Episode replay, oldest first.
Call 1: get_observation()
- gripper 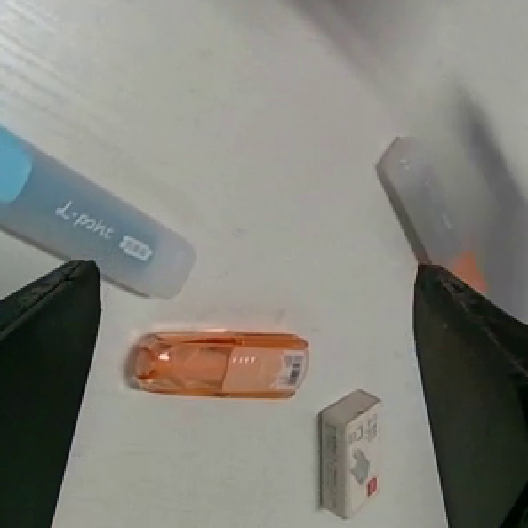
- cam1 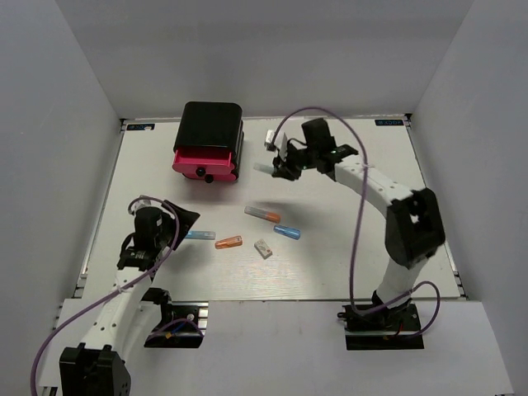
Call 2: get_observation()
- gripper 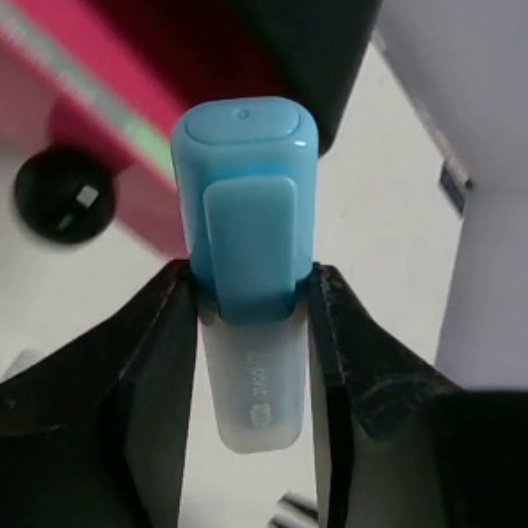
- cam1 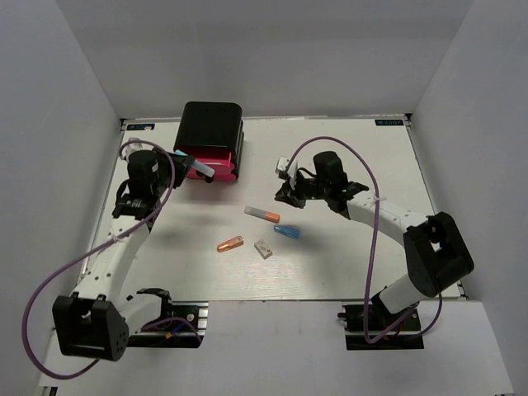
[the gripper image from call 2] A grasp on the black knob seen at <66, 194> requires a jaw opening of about 3 cm.
